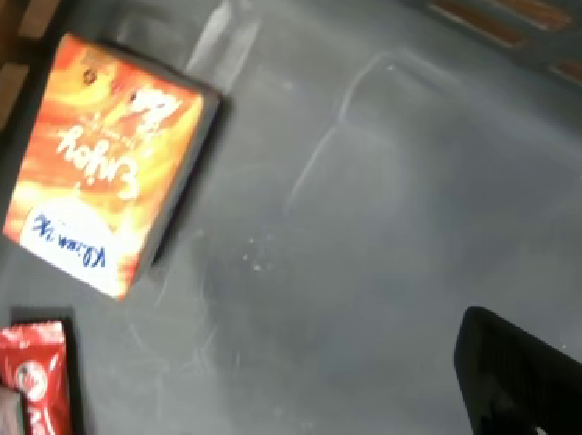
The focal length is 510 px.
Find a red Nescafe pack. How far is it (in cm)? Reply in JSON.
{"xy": [31, 356], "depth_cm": 20.3}
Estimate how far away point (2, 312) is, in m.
0.216
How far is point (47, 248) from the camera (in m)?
0.174
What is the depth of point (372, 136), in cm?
16.7
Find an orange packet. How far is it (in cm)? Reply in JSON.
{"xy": [125, 116], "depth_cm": 16.0}
